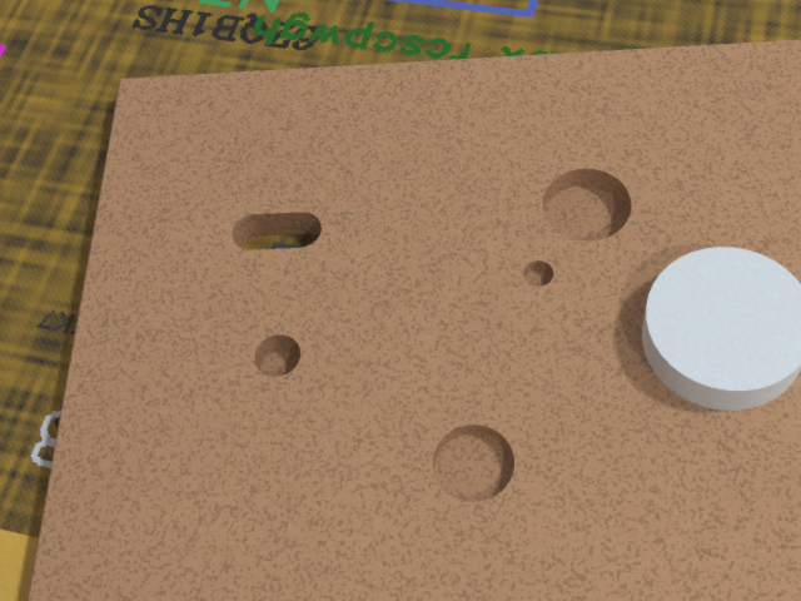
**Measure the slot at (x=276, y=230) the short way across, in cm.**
1

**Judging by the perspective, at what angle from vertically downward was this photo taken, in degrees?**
30

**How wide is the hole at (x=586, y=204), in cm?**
2

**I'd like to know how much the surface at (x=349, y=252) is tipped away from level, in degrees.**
0

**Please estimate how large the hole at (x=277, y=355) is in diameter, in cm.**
1

